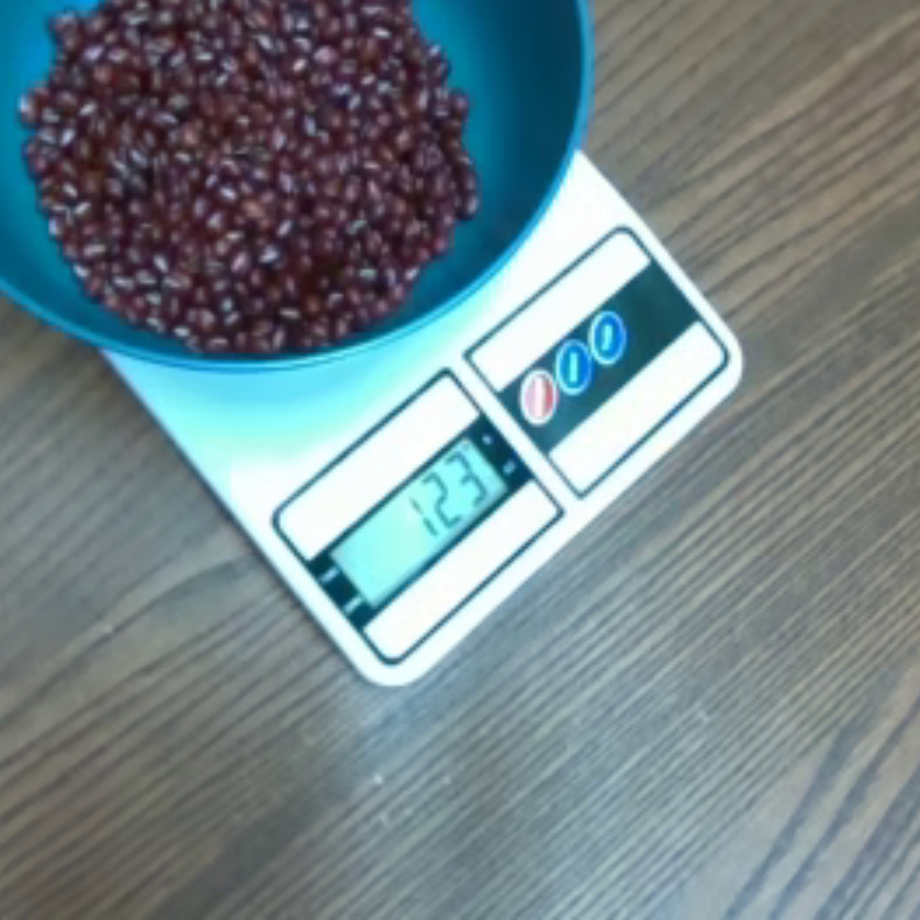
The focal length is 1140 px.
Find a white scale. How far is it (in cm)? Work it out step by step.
Pixel: (411, 466)
Edge pixels: (245, 533), (638, 218)
Span in pixels = sqrt((638 - 245)^2 + (533 - 218)^2) = 504 px
Real span: about 15.2 cm
Depth = focal length * real span / span in pixels = 1140 * 15.2 / 504 = 34.4 cm
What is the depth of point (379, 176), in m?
0.316
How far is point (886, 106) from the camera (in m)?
0.406
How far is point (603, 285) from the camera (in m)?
0.350
